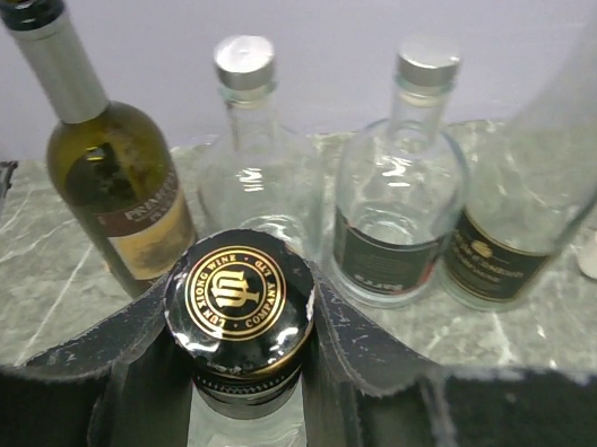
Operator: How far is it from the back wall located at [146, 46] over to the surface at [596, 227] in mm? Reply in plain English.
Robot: The 3D distance between the back wall located at [146, 46] and the surface at [596, 227] comes to 460 millimetres.
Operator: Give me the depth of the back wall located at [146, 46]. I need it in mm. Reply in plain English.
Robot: The estimated depth of the back wall located at [146, 46] from the camera is 452 millimetres.
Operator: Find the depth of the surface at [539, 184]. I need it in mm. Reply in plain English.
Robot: The surface at [539, 184] sits 306 millimetres from the camera.
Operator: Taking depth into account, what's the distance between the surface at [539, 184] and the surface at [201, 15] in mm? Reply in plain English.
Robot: Going straight from the surface at [539, 184] to the surface at [201, 15] covers 314 millimetres.
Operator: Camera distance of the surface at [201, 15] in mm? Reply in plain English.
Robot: The camera is separated from the surface at [201, 15] by 432 millimetres.
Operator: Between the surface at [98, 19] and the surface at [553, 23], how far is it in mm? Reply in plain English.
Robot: distance from the surface at [553, 23] to the surface at [98, 19] is roughly 426 millimetres
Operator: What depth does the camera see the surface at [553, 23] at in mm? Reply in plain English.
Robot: The camera sees the surface at [553, 23] at a depth of 472 millimetres.
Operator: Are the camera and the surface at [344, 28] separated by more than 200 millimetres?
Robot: Yes
